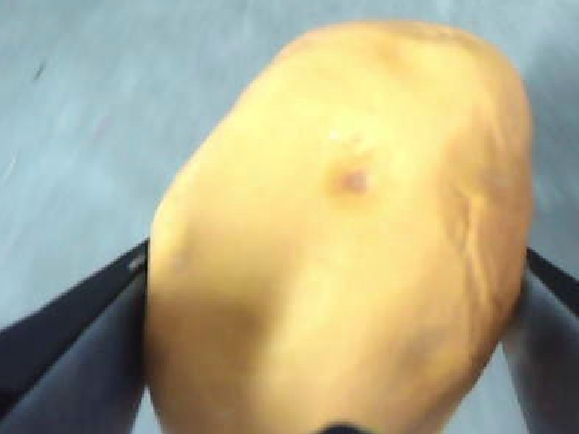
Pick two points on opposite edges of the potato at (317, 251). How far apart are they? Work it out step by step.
True size ~ 5.8 cm
Edges: (148, 251), (524, 251)
Apparent size = 524 - 148 = 376 px
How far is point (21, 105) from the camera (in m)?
0.30
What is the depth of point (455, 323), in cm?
8.9
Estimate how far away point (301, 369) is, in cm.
8.1
